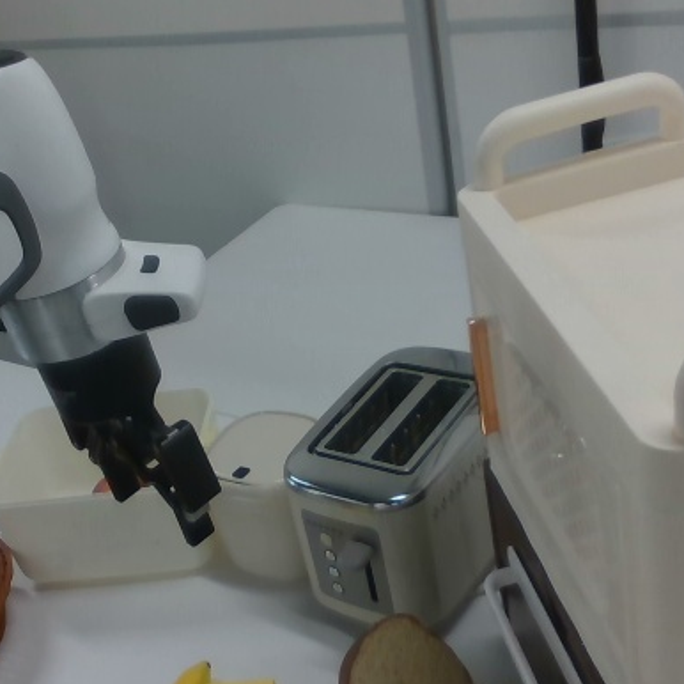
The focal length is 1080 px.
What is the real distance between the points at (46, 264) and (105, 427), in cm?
15.2
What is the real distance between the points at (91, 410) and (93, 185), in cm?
14.4
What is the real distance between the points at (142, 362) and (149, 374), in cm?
1.2
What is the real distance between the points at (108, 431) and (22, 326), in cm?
11.6
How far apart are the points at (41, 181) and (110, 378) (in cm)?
13.6
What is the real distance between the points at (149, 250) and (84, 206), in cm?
6.2
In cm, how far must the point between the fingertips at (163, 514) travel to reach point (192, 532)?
5.2
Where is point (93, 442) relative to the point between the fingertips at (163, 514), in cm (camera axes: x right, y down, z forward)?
-4.8, -5.4, -3.1
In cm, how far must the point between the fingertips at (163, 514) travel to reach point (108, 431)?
8.7
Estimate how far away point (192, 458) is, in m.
0.70
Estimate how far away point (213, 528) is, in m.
0.74
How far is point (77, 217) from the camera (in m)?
0.62
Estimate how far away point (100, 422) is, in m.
0.69
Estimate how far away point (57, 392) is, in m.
0.69
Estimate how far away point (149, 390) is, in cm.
70.1
